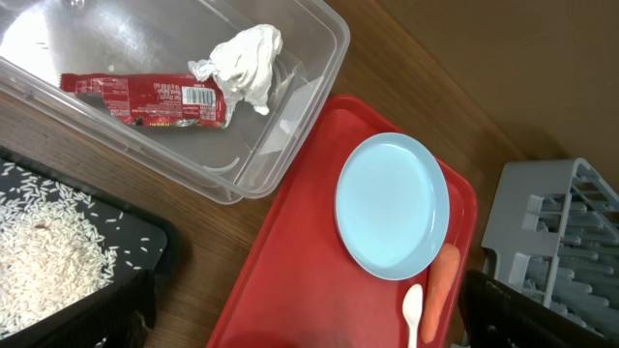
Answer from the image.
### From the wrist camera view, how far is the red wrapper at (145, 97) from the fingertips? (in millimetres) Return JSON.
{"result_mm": 253}

